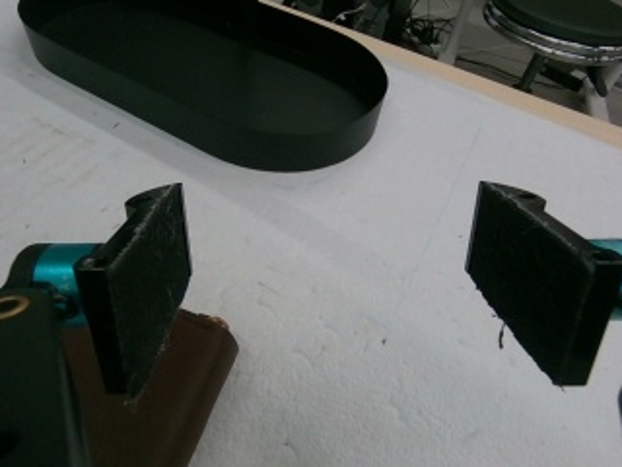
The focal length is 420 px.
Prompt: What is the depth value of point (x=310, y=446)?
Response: About 16.4 centimeters.

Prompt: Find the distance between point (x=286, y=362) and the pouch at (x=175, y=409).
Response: About 5.6 centimeters.

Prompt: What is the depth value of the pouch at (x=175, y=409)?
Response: About 14.1 centimeters.

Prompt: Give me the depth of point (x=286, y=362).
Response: About 18.5 centimeters.

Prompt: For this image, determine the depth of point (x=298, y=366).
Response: About 18.4 centimeters.

